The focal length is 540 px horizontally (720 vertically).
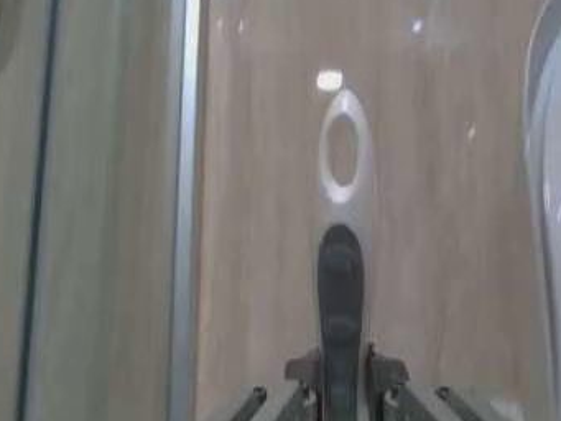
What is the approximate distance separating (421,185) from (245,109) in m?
0.317

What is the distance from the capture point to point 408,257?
827 mm

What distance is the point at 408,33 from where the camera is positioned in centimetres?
91.7

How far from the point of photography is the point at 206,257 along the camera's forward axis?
0.900 metres

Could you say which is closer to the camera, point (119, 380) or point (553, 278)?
point (553, 278)

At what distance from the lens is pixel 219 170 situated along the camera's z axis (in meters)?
0.922

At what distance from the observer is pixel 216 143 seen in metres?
0.932

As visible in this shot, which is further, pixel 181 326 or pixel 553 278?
pixel 181 326

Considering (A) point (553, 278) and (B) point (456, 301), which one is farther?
(B) point (456, 301)

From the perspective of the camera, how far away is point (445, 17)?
91.0 centimetres

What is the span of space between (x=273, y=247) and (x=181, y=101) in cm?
24.3

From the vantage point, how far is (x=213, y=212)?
0.911 metres

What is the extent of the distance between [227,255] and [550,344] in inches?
21.94

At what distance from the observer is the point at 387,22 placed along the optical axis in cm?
92.7

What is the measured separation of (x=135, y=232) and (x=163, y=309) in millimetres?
106

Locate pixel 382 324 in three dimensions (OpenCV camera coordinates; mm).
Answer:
(156, 131, 805)

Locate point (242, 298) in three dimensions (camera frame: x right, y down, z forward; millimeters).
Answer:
(-60, 107, 873)
